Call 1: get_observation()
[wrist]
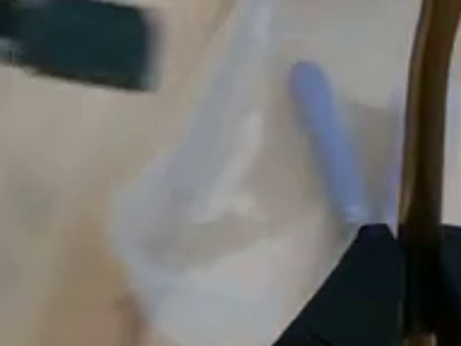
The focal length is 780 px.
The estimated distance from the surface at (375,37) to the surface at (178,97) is 11 cm.
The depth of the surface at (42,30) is 19 cm.
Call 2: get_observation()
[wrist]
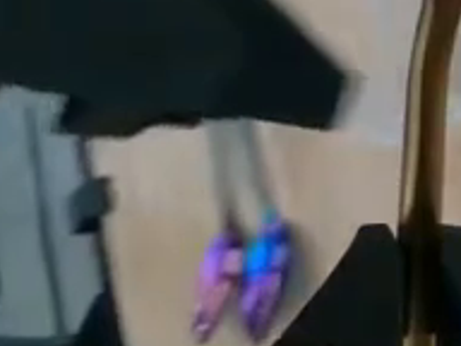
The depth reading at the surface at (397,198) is 36 cm.
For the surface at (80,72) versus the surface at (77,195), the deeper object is the surface at (77,195).
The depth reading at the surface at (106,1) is 12 cm.
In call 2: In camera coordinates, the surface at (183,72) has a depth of 12 cm.
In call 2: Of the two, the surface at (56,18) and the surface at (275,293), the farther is the surface at (275,293).
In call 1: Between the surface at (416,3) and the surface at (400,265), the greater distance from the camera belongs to the surface at (416,3).
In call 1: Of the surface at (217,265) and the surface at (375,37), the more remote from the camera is the surface at (375,37).
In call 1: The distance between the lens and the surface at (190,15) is 41 cm.
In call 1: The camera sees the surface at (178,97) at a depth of 38 cm.
